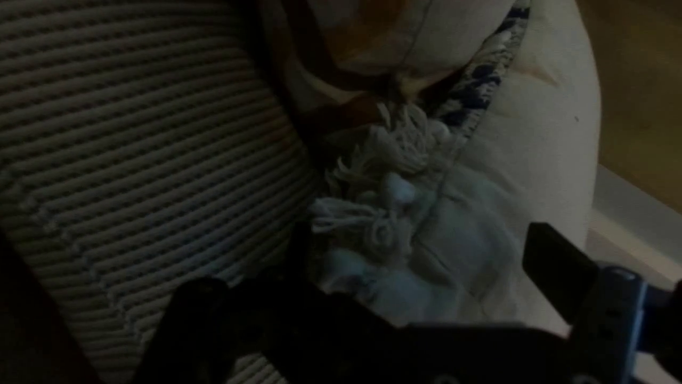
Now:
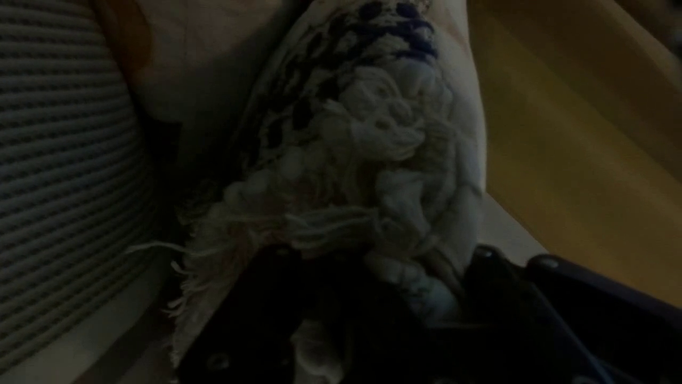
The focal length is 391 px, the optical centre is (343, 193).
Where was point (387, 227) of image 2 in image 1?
moved
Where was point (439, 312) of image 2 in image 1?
on the gripper
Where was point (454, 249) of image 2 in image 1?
on the gripper
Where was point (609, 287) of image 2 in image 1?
on the gripper
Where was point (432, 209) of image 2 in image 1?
moved
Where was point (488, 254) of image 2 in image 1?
on the gripper
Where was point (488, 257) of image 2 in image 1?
on the gripper
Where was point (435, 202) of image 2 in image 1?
moved
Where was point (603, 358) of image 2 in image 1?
on the gripper
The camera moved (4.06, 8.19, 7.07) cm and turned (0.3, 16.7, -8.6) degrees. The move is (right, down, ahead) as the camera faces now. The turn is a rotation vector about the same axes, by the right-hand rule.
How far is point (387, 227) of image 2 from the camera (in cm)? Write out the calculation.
Match in image 1: it moved, so can't triangulate
Depth by eye: about 11.9 cm
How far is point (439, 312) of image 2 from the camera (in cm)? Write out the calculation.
Match in image 1: it moves with the camera, so can't triangulate
Depth by eye: about 9.1 cm
